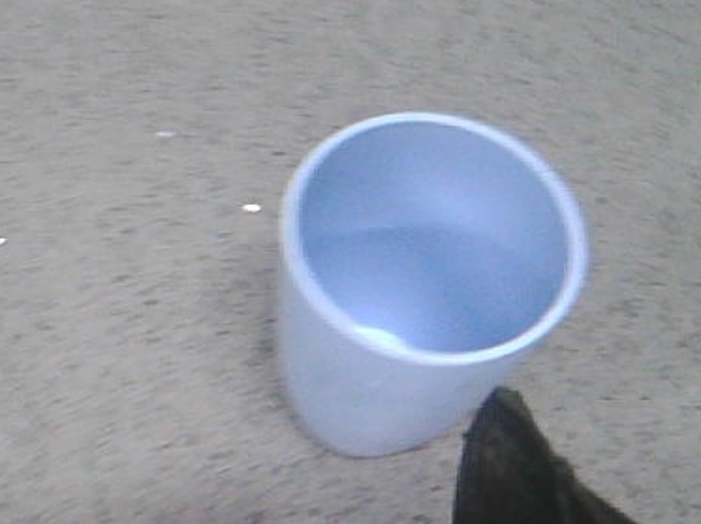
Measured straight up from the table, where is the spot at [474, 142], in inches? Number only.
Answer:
4.1
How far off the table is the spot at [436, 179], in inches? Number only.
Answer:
3.4
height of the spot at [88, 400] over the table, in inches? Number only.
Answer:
0.0
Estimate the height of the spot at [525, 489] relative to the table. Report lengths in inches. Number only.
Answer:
8.3
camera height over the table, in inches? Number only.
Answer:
12.0
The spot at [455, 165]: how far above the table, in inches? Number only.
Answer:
3.7
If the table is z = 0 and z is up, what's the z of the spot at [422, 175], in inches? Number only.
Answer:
3.4
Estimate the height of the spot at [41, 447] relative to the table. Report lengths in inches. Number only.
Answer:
0.0
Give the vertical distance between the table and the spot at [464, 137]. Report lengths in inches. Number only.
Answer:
4.1
